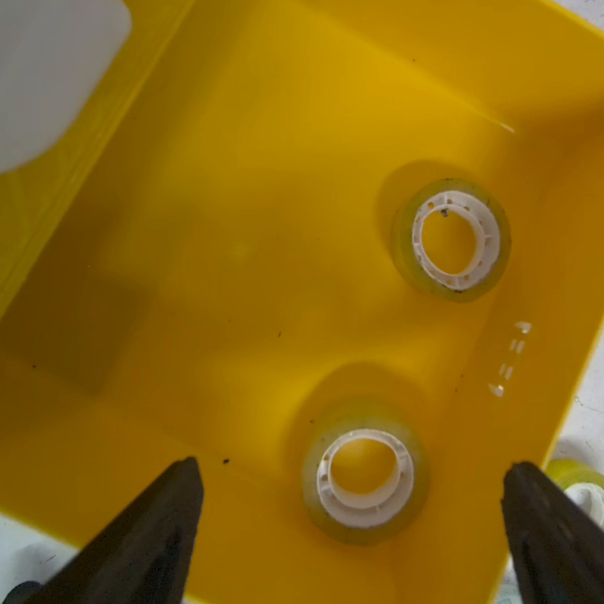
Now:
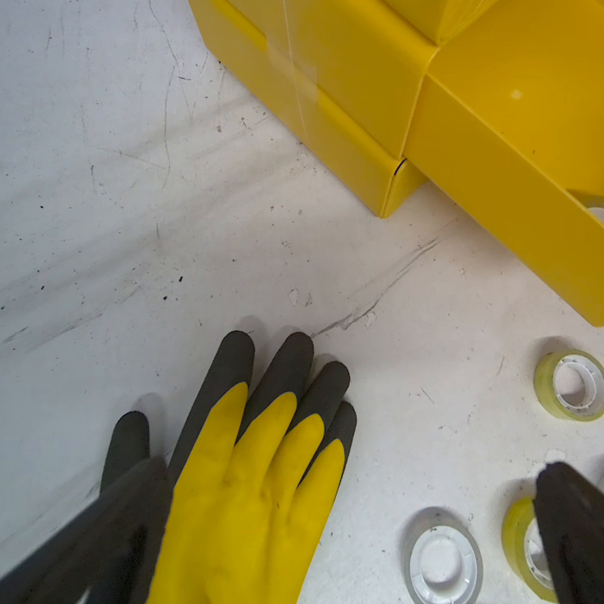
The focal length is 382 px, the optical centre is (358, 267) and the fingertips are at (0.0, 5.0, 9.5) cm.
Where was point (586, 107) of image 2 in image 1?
[350, 223]
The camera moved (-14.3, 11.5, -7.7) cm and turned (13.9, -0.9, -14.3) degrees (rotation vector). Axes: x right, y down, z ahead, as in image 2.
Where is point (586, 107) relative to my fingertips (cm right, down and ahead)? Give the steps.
Same point in image 1: (350, 223)
Lens distortion: small
With the camera's turn undone = (350, 223) rotated by (-13.9, 0.9, 14.3) degrees = (356, 315)
Shift in x = 356 - 586 = -230 px
Pixels from centre = 356 - 358 = -2 px
Depth = (focal length * move right - pixels from centre * move ahead) / shift = (382 * (-14.3) - (-2) * (-7.7)) / (-230) = (-5462.6 - 15.4) / (-230) = -5478 / (-230) = 23.8 cm
Right of the camera: about 14.3 cm
Down from the camera: about -9.3 cm
Offset = (right, down, depth) - fingertips = (14.3, -9.3, 23.8) - (0.0, 5.0, 9.5) = (14.3, -14.3, 14.3) cm
Would the fingertips close on that exact spot? no
